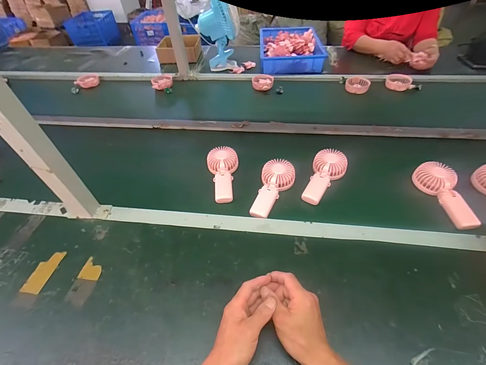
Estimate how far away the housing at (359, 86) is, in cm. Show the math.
Edges: (344, 84), (370, 84)
Physical size ≈ 10.4 cm
Size in pixels = 370 - 344 = 26 px
Focal length ≈ 250 px
Distance from the camera = focal length × physical size / size in pixels = 250 × 10.4 / 26 = 100.0 cm
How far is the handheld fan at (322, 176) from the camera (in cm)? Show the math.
Edges: (335, 149), (316, 205)
Physical size ≈ 15.5 cm
Size in pixels = √((335 - 316)² + (205 - 149)²) = 59 px
Distance from the camera = focal length × physical size / size in pixels = 250 × 15.5 / 59 = 65.7 cm
